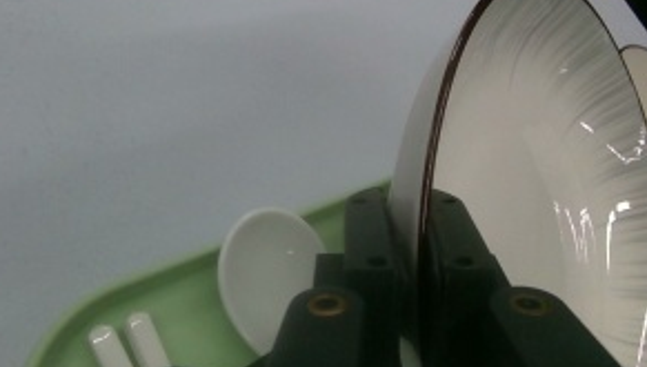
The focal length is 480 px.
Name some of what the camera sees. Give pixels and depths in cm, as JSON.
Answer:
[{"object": "white spoon", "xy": [265, 265], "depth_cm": 16.4}, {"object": "plate", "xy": [550, 207], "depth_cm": 18.9}]

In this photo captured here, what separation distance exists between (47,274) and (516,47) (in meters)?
0.168

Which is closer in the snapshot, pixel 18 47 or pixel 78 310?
pixel 78 310

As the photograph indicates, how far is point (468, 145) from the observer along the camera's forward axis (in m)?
0.166

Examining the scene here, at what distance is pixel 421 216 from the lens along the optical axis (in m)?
0.088

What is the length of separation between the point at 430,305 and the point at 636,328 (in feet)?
0.519

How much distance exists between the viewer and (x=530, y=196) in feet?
0.605

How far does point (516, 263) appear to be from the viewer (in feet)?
0.583

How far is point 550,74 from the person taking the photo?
176 mm

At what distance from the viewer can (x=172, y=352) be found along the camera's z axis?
148 millimetres

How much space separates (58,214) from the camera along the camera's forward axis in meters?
0.156

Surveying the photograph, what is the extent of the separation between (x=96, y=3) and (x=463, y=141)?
0.493ft

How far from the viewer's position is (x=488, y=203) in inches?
6.78

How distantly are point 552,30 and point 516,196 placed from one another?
61 mm

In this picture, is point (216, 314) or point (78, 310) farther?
point (216, 314)

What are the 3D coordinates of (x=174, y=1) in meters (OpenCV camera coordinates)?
(-0.063, -0.078, 0.212)

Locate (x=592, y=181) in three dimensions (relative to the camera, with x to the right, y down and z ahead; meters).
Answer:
(0.112, -0.001, 0.193)
